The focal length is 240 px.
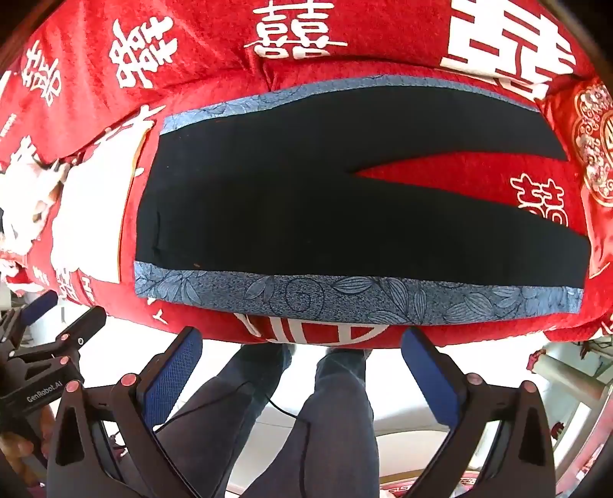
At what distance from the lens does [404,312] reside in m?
0.277

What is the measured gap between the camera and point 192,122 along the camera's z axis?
0.352 m

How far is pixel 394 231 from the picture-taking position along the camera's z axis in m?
0.270

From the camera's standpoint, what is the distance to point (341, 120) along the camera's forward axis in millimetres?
298

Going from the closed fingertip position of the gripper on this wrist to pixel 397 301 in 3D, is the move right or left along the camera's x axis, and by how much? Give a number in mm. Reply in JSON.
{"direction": "right", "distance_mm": 118}

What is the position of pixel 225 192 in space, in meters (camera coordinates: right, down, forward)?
(-0.109, -0.096, 0.313)

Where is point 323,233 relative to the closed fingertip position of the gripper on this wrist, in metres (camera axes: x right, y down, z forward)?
(0.025, -0.069, 0.157)

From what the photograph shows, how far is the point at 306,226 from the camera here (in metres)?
0.290

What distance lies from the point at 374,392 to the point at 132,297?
34.06 inches

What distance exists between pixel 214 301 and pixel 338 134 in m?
0.292

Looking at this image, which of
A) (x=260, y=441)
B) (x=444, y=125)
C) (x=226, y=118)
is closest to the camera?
(x=444, y=125)

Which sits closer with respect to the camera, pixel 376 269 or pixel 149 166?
pixel 376 269

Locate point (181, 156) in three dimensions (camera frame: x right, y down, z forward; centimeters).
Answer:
(-20.8, -17.8, 34.0)

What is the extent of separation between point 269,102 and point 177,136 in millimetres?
181

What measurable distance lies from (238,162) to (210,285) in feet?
0.599

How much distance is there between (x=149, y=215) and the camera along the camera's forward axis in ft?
1.072

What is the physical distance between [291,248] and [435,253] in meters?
0.183

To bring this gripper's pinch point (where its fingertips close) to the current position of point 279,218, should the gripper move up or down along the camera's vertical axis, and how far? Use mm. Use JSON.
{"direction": "up", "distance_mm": 89}

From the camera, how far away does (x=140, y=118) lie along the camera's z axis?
0.419 meters

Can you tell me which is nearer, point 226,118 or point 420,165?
point 420,165

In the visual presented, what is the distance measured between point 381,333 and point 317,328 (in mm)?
89

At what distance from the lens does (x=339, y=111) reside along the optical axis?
30.2 centimetres

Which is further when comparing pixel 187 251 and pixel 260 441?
pixel 260 441

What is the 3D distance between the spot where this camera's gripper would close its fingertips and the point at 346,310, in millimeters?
172

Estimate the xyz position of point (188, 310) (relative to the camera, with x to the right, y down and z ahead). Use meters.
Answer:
(-0.182, 0.081, 0.343)

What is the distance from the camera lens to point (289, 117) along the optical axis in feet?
1.051

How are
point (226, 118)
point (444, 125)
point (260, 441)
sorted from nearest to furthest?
point (444, 125)
point (226, 118)
point (260, 441)
